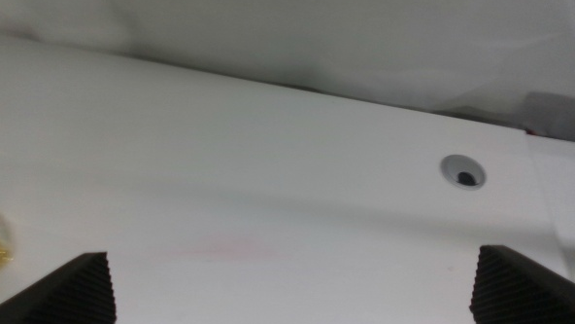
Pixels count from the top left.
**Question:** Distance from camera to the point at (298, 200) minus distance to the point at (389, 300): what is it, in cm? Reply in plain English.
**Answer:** From the viewpoint, the point at (298, 200) is farther than the point at (389, 300) by approximately 6.4 cm.

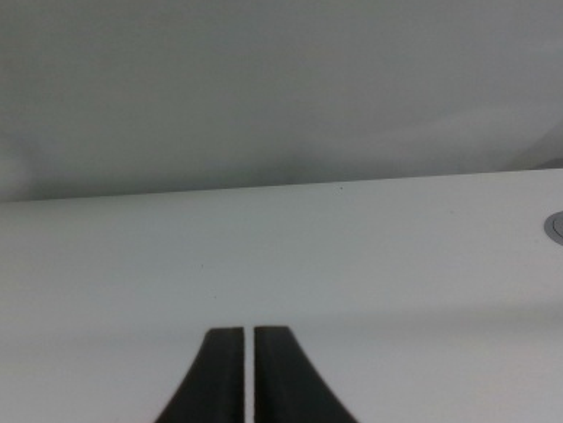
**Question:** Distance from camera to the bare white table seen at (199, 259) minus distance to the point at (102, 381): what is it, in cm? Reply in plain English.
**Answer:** From the viewpoint, the bare white table seen at (199, 259) is farther than the point at (102, 381) by approximately 11.0 cm.

